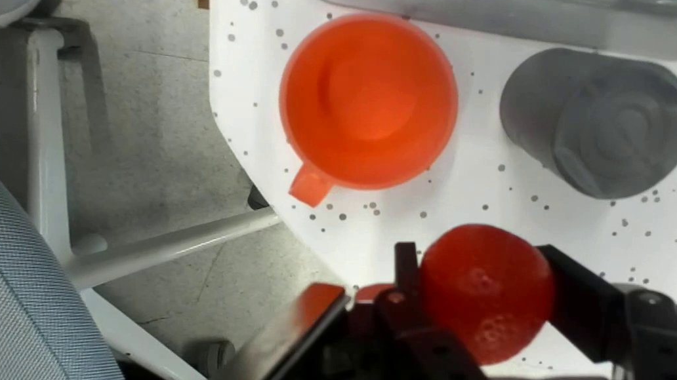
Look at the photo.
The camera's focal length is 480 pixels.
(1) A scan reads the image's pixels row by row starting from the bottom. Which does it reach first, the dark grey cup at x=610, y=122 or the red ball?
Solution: the red ball
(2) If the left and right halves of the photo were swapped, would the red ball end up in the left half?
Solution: yes
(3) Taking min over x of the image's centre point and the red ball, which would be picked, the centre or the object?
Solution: the centre
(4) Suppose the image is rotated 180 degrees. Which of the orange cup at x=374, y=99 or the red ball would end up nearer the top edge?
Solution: the red ball
